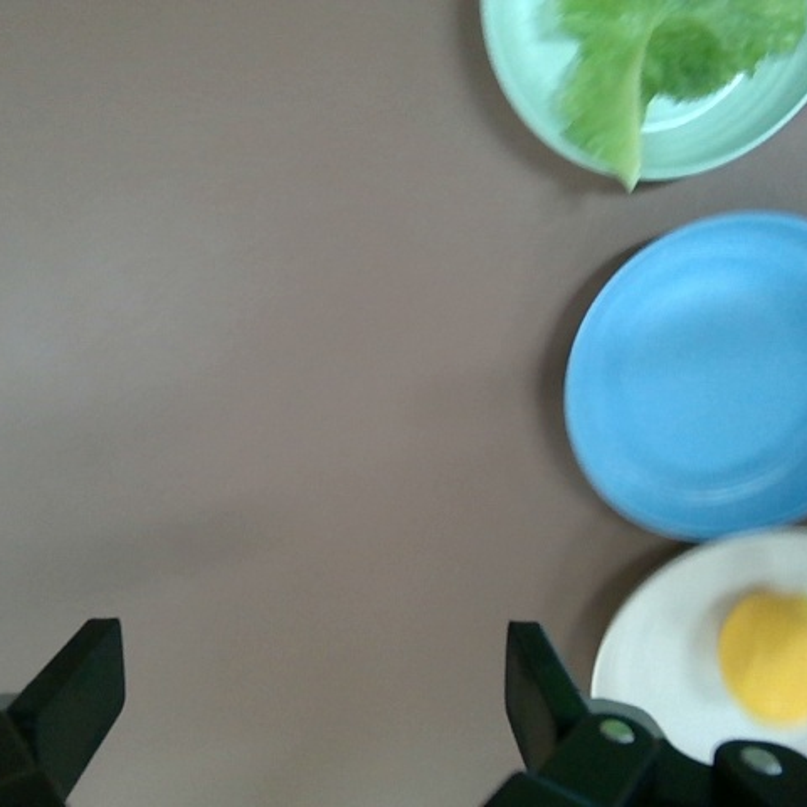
(1) For a grab at the centre of this view, which way should the robot correct to get the lettuce, right or left?
(a) right
(b) left
Solution: a
(2) If I nudge the lettuce horizontally to decrease its separation from the gripper, does it move right or left?
(a) right
(b) left
Solution: b
(3) If the robot kept only the right half of the image, would the lemon still be visible?
(a) yes
(b) no
Solution: a
